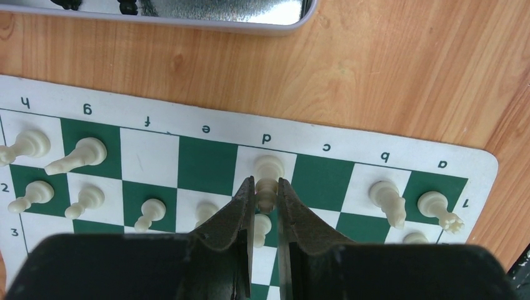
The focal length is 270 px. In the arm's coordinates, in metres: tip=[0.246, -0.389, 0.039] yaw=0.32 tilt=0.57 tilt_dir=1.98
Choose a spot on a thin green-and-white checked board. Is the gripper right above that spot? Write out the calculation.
Thin green-and-white checked board: pixel (184, 149)
Where the gripper would land: (267, 182)
Offset right in the image ~ -0.053 m
Offset up in the image ~ 0.011 m
Image right, in the arm's axes = (cos(yaw), sin(yaw)) = (cos(0.32), sin(0.32)) = (0.949, 0.315)
Image up, in the arm's axes = (-sin(yaw), cos(yaw)) = (-0.315, 0.949)
Move = offset right * image right + offset up * image up = -0.053 * (0.949, 0.315) + 0.011 * (-0.315, 0.949) = (-0.054, -0.006) m
Target = tip + move = (0.246, -0.389) + (-0.054, -0.006) = (0.192, -0.395) m
Distance to move = sqrt((-0.054)**2 + (-0.006)**2) = 0.054 m
Lined up (within 0.02 m)? 0.054 >= 0.02, so no
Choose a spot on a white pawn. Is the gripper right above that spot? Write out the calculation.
White pawn: pixel (39, 192)
Where the gripper would land: (267, 182)
Offset right in the image ~ -0.152 m
Offset up in the image ~ -0.019 m
Image right, in the arm's axes = (cos(yaw), sin(yaw)) = (cos(0.32), sin(0.32)) = (0.949, 0.315)
Image up, in the arm's axes = (-sin(yaw), cos(yaw)) = (-0.315, 0.949)
Move = offset right * image right + offset up * image up = -0.152 * (0.949, 0.315) + (-0.019) * (-0.315, 0.949) = (-0.138, -0.066) m
Target = tip + move = (0.246, -0.389) + (-0.138, -0.066) = (0.108, -0.455) m
Distance to move = sqrt((-0.138)**2 + (-0.066)**2) = 0.153 m
Lined up (within 0.02 m)? 0.153 >= 0.02, so no
